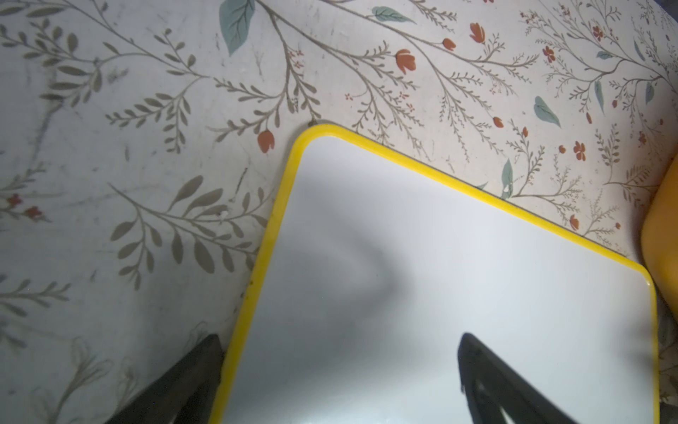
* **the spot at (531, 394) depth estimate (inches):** 2.6
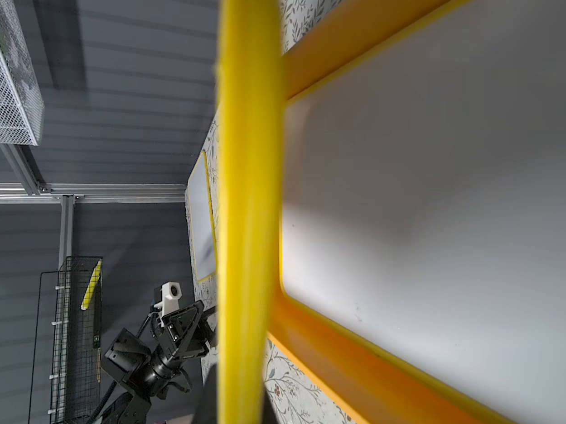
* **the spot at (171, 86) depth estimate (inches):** 24.5
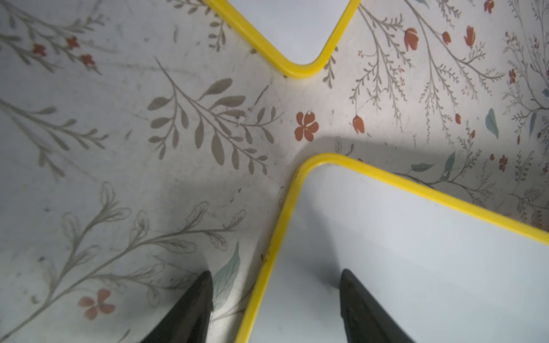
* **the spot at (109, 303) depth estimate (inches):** 3.3
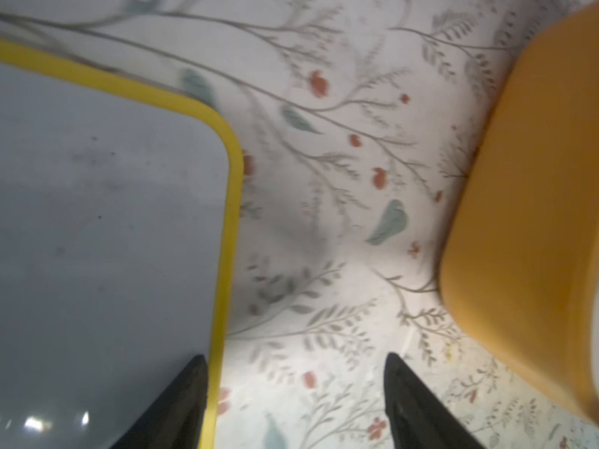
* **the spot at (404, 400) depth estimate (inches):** 3.1
